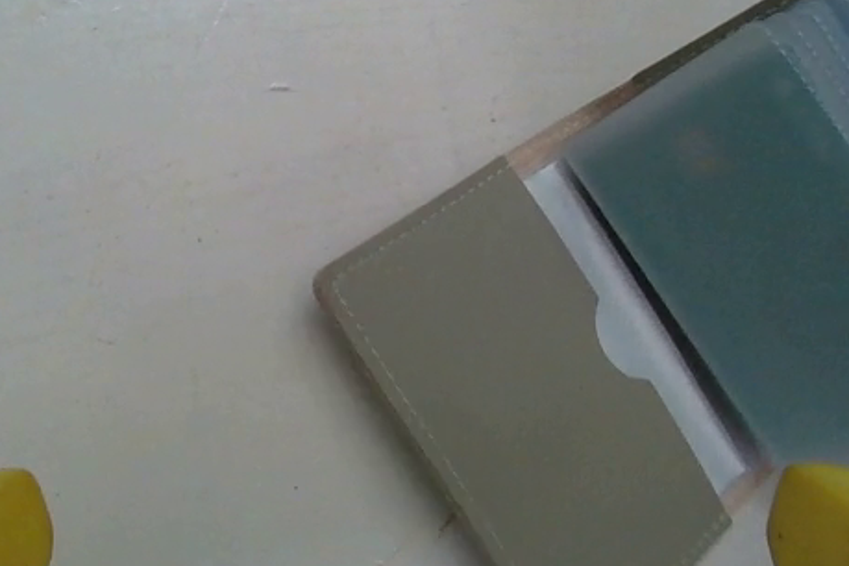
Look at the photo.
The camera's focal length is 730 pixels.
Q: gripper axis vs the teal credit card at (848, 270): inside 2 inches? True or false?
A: false
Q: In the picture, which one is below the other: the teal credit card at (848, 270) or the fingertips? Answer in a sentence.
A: The fingertips appear below the teal credit card at (848, 270) in the picture.
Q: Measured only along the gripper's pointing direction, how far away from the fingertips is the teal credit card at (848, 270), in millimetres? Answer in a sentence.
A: The teal credit card at (848, 270) lies ahead of the gripper tips, along the gripper axis, by 54 millimetres.
